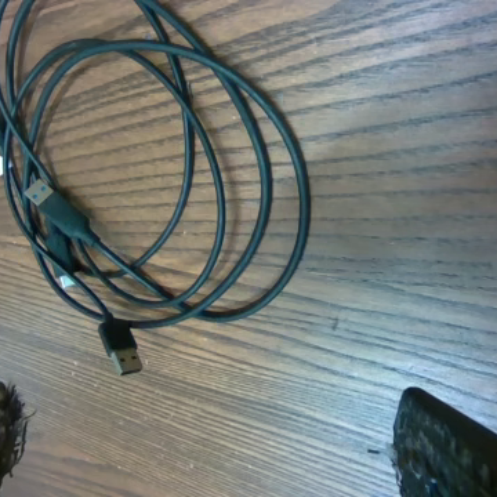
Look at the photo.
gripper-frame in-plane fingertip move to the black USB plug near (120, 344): 2 inches left; 3 inches down
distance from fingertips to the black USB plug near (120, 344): 6 inches
